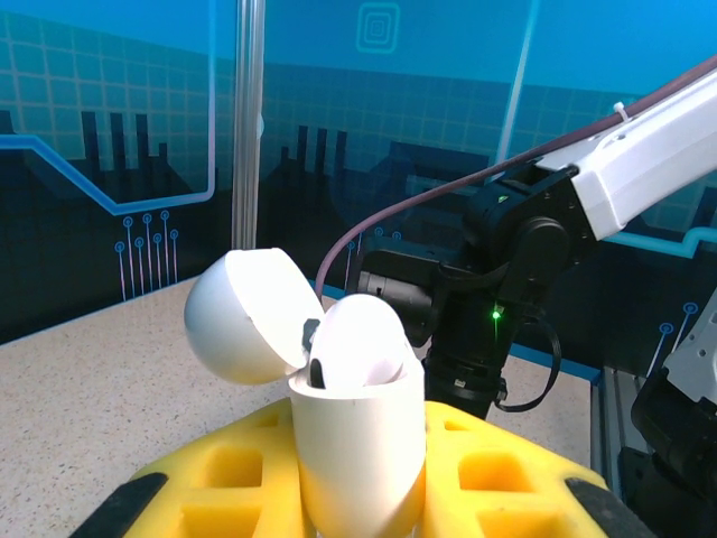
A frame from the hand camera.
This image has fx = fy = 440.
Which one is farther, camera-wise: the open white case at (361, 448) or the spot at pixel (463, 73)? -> The more distant is the spot at pixel (463, 73).
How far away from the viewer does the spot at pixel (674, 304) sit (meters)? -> It's roughly 0.627 meters from the lens.
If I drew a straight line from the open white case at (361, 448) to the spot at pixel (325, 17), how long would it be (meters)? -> They're about 0.844 meters apart.
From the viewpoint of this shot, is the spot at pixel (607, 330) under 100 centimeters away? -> yes
